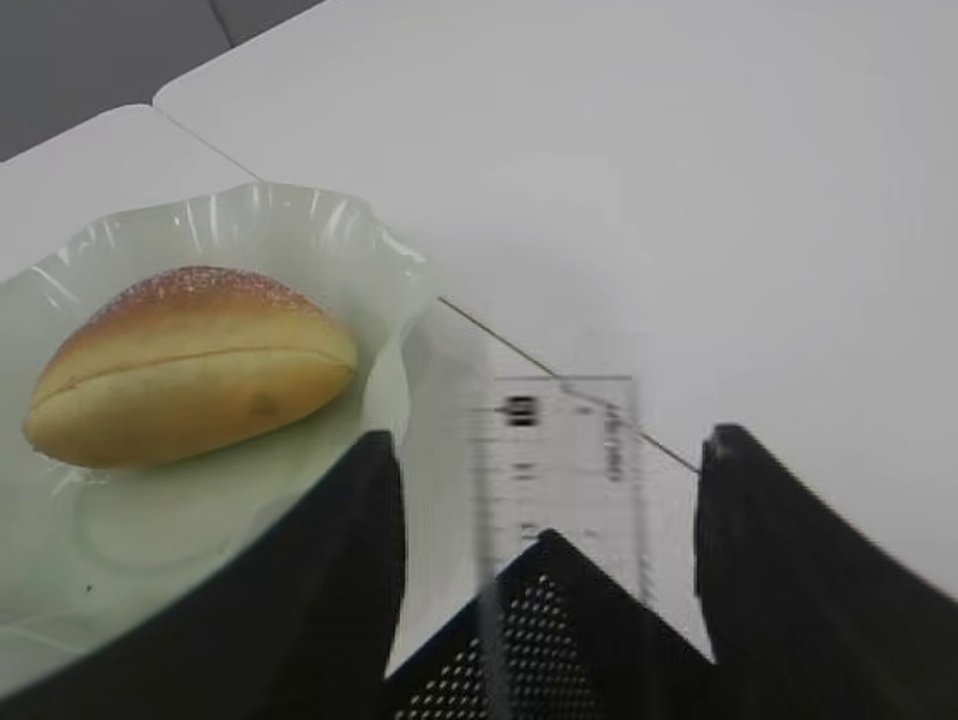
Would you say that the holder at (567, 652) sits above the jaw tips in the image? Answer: no
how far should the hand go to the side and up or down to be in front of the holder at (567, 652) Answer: 0.5 centimeters to the right and 6.2 centimeters down
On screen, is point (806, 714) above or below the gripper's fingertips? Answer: below
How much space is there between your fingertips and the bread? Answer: 21.8 centimeters
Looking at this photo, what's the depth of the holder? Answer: 16.5 centimeters
